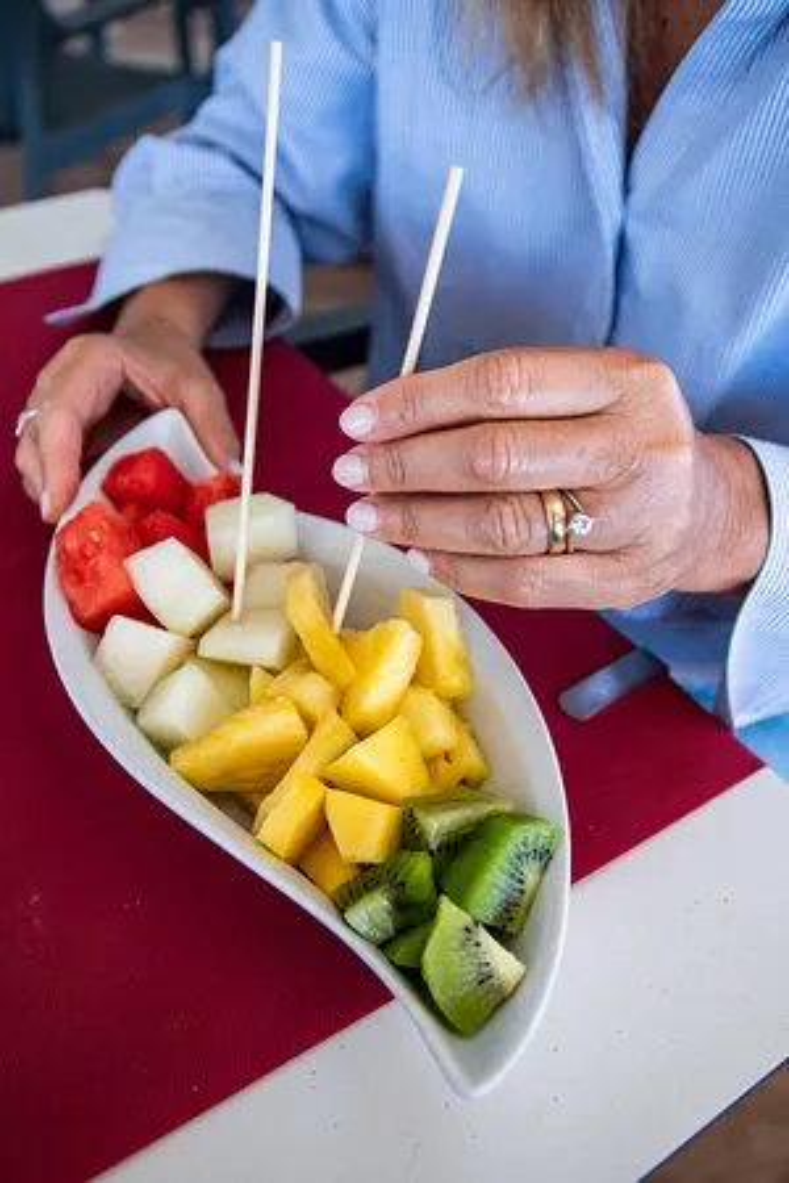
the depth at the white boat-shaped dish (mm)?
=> 711
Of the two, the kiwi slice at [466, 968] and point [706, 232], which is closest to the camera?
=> kiwi slice at [466, 968]
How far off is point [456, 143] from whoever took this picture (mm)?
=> 904
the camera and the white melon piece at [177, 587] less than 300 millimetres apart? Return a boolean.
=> false
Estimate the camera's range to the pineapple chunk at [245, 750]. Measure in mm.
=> 674
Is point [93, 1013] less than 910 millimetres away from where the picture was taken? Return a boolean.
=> true
